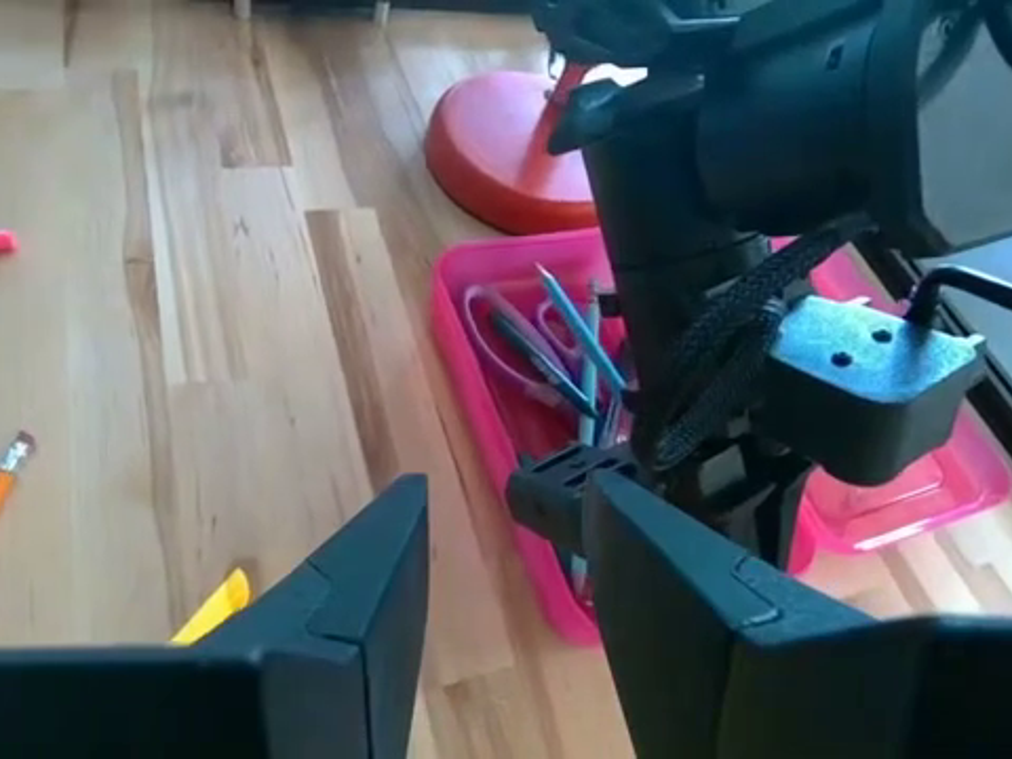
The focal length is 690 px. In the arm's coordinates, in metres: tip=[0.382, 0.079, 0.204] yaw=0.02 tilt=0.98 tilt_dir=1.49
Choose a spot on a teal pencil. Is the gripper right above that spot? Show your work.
Teal pencil: at (580, 334)
Going straight down, the gripper lands at: (391, 716)
Offset right in the picture ≈ 0.091 m
Offset up in the picture ≈ 0.186 m
Picture right, in the arm's axes = (cos(yaw), sin(yaw)) = (cos(0.02), sin(0.02)) = (1.000, 0.020)
Picture up, in the arm's axes = (-sin(yaw), cos(yaw)) = (-0.020, 1.000)
Move = offset right * picture right + offset up * picture up = 0.091 * (1.000, 0.020) + 0.186 * (-0.020, 1.000) = (0.087, 0.188) m
Target = tip + move = (0.382, 0.079) + (0.087, 0.188) = (0.469, 0.267) m
Distance to move = sqrt(0.087^2 + 0.188^2) = 0.207 m
Lined up (within 0.02 m)? 0.207 >= 0.02, so no
